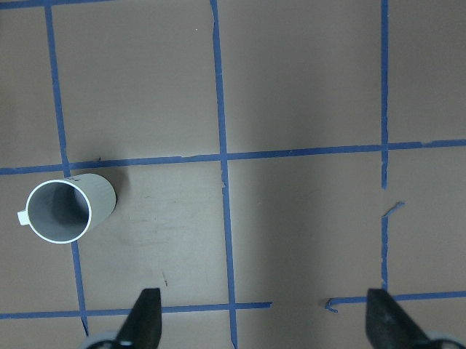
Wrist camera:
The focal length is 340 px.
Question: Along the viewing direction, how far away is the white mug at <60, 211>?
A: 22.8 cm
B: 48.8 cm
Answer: B: 48.8 cm

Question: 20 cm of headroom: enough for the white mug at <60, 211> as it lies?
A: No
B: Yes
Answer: B: Yes

